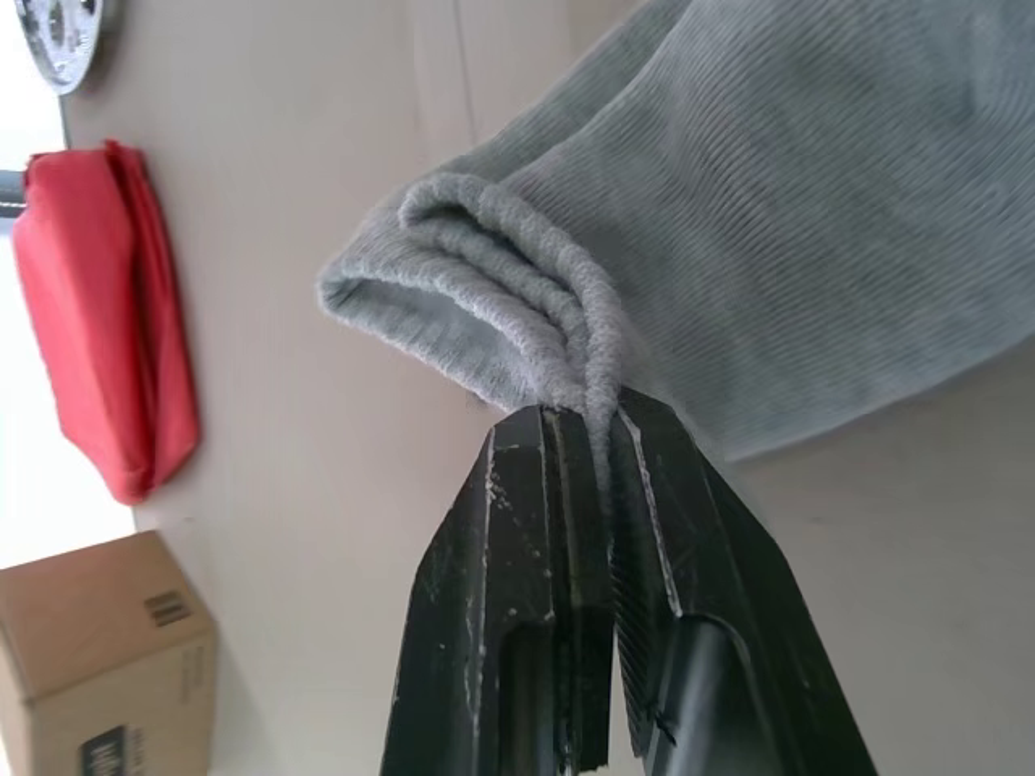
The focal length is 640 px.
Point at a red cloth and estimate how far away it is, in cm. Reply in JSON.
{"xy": [91, 246], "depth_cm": 35.7}
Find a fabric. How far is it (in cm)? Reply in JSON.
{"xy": [760, 219], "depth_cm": 10.7}
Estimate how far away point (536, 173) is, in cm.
12.2
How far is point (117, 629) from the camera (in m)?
0.369
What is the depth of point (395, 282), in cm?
10.6
